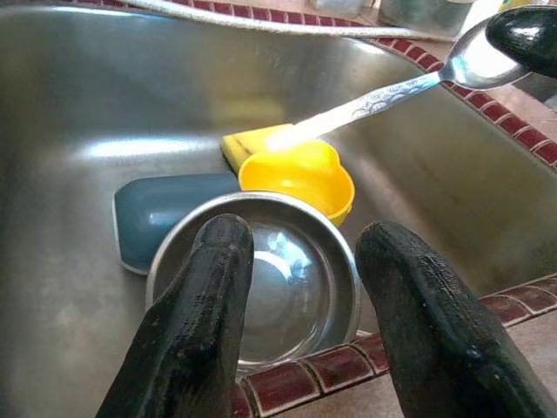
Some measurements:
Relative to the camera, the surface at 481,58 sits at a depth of 7.5 inches.
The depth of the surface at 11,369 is 8.4 inches.
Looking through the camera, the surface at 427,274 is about 2.9 inches away.
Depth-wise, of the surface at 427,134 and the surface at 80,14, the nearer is the surface at 80,14.
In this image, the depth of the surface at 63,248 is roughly 10.9 inches.
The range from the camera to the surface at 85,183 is 13.0 inches.
